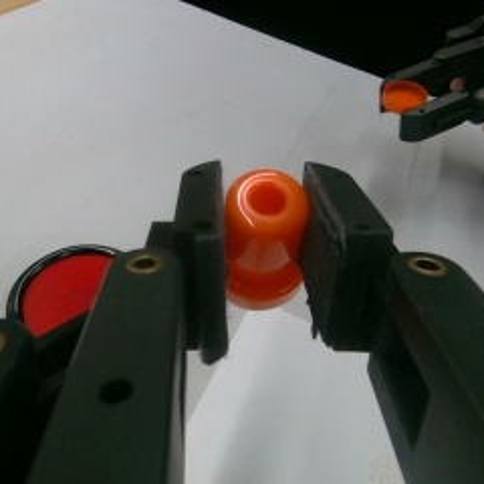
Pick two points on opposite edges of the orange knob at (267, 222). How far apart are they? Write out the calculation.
Actual span ~ 3.2 cm
Edges: (267, 170), (267, 307)
Span in pixels = 307 - 170 = 137 px
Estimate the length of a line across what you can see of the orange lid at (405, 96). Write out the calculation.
Actual span ~ 2.7 cm
Edges: (382, 96), (426, 96)
Span in pixels = 426 - 382 = 44 px
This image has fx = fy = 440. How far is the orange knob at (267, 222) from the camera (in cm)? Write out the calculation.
Distance = focal length * actual span / span in pixels = 440 * 3.2 / 137 = 10.3 cm
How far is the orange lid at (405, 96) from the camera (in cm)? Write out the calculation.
Distance = focal length * actual span / span in pixels = 440 * 2.7 / 44 = 27.0 cm
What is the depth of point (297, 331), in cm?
23.1
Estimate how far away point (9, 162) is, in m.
0.272
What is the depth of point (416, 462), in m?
0.062
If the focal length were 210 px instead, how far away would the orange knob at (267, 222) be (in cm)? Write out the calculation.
Distance = focal length * actual span / span in pixels = 210 * 3.2 / 137 = 4.9 cm
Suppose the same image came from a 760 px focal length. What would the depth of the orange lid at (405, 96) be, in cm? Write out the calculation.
Distance = focal length * actual span / span in pixels = 760 * 2.7 / 44 = 46.6 cm
